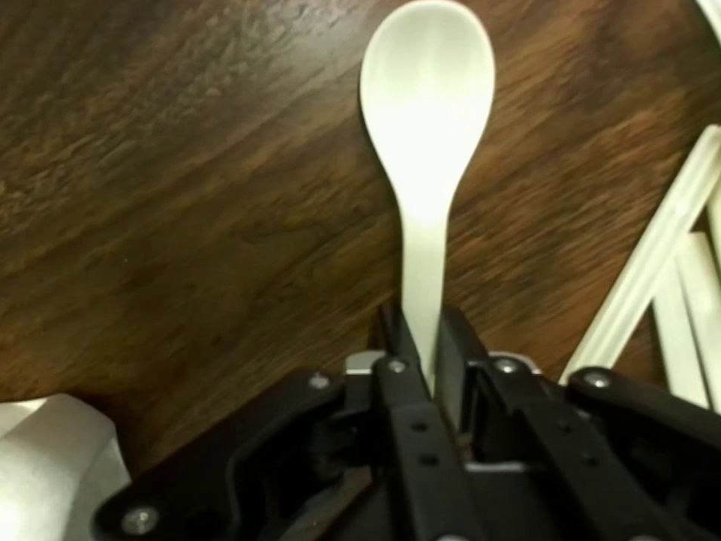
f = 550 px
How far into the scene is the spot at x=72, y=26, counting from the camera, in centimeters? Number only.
15
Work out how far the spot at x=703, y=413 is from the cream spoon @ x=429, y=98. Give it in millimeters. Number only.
102
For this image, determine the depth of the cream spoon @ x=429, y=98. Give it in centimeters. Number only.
16
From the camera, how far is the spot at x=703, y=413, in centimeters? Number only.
11
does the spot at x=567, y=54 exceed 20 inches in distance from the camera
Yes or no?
No.
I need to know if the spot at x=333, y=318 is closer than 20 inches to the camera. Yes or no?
Yes.
